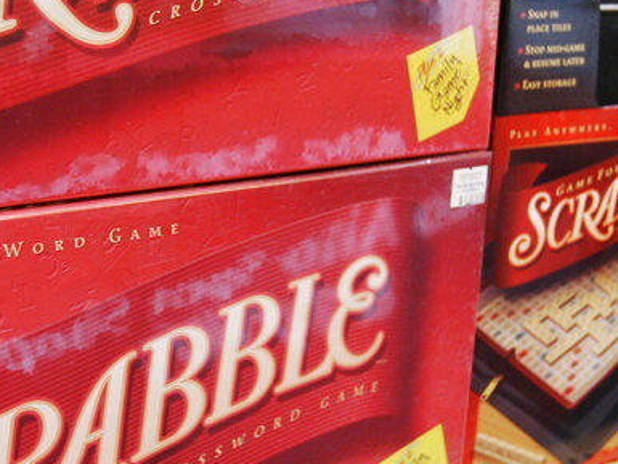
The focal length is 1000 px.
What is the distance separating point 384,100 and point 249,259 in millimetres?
143

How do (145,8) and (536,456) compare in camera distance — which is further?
(536,456)

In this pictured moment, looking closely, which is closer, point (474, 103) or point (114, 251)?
point (114, 251)

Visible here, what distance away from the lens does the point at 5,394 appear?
0.57m

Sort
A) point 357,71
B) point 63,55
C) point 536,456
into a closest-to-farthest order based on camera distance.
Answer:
point 63,55 < point 357,71 < point 536,456

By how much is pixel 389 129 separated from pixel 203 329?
19 cm

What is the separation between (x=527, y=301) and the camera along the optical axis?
833 mm

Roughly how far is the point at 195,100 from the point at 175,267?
0.34 feet

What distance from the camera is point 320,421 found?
2.37 feet

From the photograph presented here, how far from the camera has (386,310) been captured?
74cm

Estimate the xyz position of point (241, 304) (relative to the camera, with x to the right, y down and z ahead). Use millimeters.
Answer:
(-44, 46, 655)

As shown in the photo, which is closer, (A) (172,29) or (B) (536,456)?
(A) (172,29)

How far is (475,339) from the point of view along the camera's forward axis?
81cm

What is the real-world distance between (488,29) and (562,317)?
26cm

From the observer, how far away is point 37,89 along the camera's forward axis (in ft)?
1.77

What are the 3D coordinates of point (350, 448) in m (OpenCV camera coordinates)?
(0.03, 0.15, 0.75)

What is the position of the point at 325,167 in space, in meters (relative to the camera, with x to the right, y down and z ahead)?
(0.01, -0.04, 0.68)

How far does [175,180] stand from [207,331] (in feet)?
0.34

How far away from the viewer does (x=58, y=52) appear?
1.77 ft

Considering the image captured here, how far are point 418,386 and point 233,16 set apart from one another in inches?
12.6

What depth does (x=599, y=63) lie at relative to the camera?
81cm

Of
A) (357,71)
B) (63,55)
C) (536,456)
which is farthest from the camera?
(536,456)

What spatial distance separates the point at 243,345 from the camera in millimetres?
665
